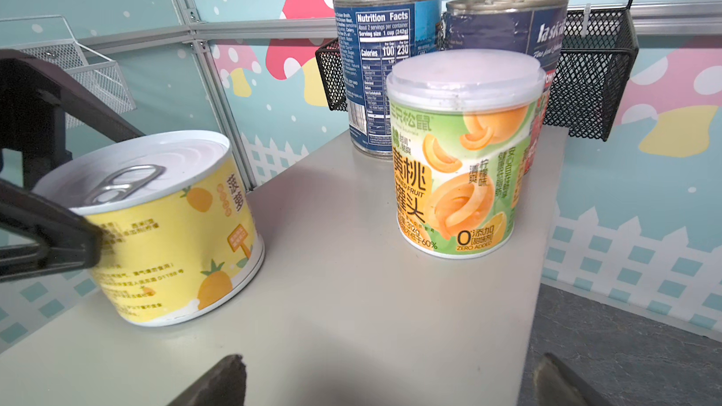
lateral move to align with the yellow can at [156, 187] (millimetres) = left: 91
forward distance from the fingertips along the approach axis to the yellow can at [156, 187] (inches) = 2
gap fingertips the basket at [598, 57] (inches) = 12
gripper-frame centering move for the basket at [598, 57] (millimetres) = right: 192, then up: 80
